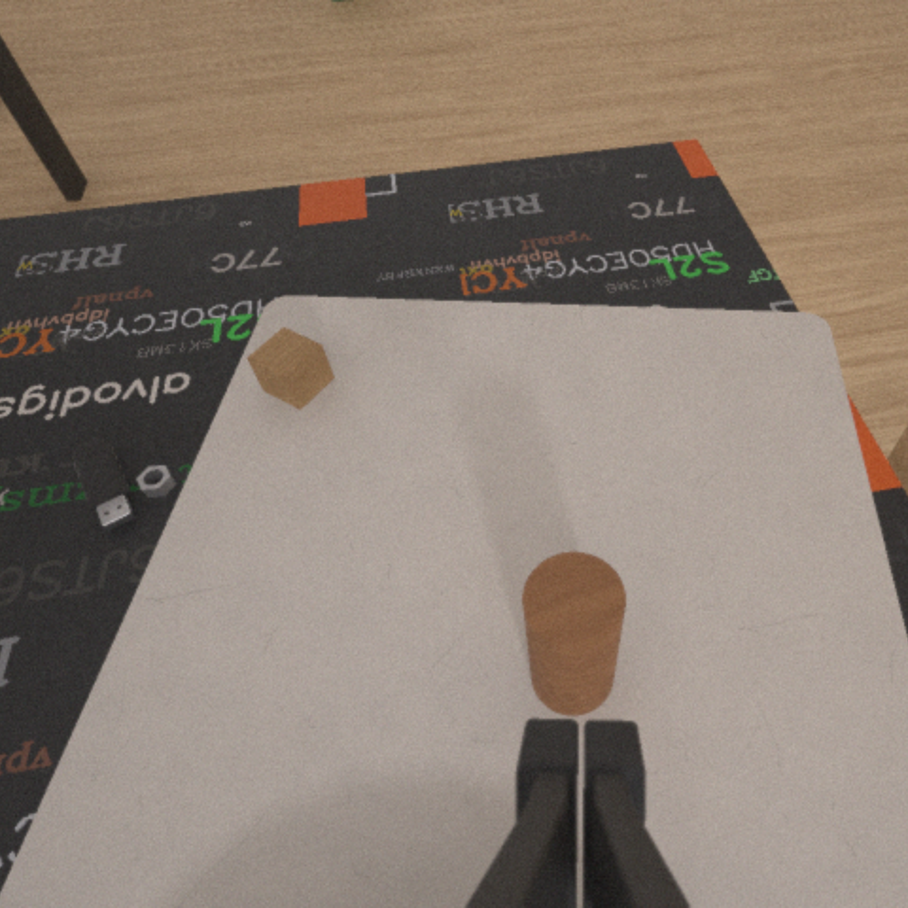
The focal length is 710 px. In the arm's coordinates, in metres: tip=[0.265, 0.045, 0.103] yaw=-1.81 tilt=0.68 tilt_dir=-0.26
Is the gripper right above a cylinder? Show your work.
Cylinder: pixel (574, 630)
Going straight down, the gripper lands at: (574, 865)
Gap right in the picture ≈ -0.002 m
Gap up in the picture ≈ 0.053 m
Picture right, in the arm's axes = (cos(yaw), sin(yaw)) = (cos(-1.81), sin(-1.81)) = (-0.237, -0.972)
Picture up, in the arm's axes = (-sin(yaw), cos(yaw)) = (0.972, -0.237)
Move = gap right · picture right + gap up · picture up = -0.002 · (-0.237, -0.972) + 0.053 · (0.972, -0.237) = (0.052, -0.011) m
New position = tip + move = (0.265, 0.045) + (0.052, -0.011) = (0.317, 0.034) m
Distance to move = √(0.052² + (-0.011)²) = 0.053 m
Lined up (within 0.02 m)? 0.053 ≥ 0.02, so no
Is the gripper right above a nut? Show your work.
Nut: pixel (157, 487)
Going straight down, the gripper lands at: (574, 865)
Gap right in the picture ≈ -0.189 m
Gap up in the picture ≈ 0.141 m
Picture right, in the arm's axes = (cos(yaw), sin(yaw)) = (cos(-1.81), sin(-1.81)) = (-0.237, -0.972)
Picture up, in the arm's axes = (-sin(yaw), cos(yaw)) = (0.972, -0.237)
Move = gap right · picture right + gap up · picture up = -0.189 · (-0.237, -0.972) + 0.141 · (0.972, -0.237) = (0.182, 0.150) m
New position = tip + move = (0.265, 0.045) + (0.182, 0.150) = (0.447, 0.195) m
Distance to move = √(0.182² + 0.150²) = 0.236 m
Lined up (within 0.02 m)? 0.236 ≥ 0.02, so no
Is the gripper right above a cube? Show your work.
Cube: pixel (292, 367)
Going straight down, the gripper lands at: (574, 865)
Gap right in the picture ≈ -0.137 m
Gap up in the picture ≈ 0.197 m
Picture right, in the arm's axes = (cos(yaw), sin(yaw)) = (cos(-1.81), sin(-1.81)) = (-0.237, -0.972)
Picture up, in the arm's axes = (-sin(yaw), cos(yaw)) = (0.972, -0.237)
Move = gap right · picture right + gap up · picture up = -0.137 · (-0.237, -0.972) + 0.197 · (0.972, -0.237) = (0.224, 0.086) m
New position = tip + move = (0.265, 0.045) + (0.224, 0.086) = (0.489, 0.131) m
Distance to move = √(0.224² + 0.086²) = 0.240 m
Lined up (within 0.02 m)? 0.240 ≥ 0.02, so no
